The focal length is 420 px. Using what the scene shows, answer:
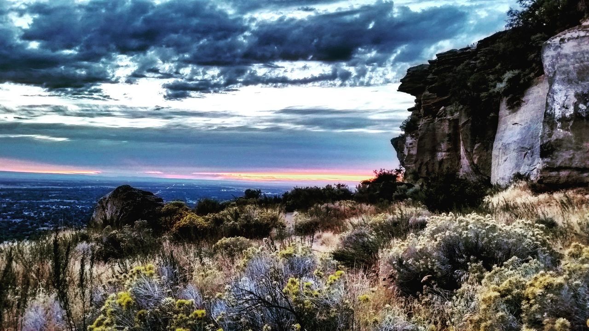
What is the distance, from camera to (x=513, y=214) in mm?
7836

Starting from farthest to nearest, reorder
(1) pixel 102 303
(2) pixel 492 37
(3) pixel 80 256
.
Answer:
(2) pixel 492 37 > (3) pixel 80 256 > (1) pixel 102 303

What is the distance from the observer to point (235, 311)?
11.7ft

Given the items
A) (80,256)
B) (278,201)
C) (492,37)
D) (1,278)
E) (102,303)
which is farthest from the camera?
(492,37)

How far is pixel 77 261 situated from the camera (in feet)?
23.4

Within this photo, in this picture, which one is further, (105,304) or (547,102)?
(547,102)

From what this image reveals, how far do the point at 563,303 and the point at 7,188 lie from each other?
4418cm

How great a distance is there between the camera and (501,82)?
17.9 metres

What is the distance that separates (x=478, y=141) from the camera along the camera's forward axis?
18.7m

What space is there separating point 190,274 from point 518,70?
53.2 ft

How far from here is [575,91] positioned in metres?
11.8

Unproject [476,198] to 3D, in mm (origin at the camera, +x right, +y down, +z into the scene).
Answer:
(4672, 842, 10633)

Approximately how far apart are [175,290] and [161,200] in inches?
337

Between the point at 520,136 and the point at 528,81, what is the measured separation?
7.60ft

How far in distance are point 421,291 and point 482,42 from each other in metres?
22.2

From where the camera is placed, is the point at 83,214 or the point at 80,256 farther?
the point at 83,214

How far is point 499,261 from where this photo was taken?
4.71 metres

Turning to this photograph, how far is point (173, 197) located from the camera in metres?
15.7

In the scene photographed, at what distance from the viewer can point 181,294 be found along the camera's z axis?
428cm

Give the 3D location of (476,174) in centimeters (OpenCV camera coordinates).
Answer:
(830, 39, 1898)

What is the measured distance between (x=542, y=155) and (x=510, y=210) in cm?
468

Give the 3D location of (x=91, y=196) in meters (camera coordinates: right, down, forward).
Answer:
(-14.33, 2.16, 29.28)

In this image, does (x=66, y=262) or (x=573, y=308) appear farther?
(x=66, y=262)
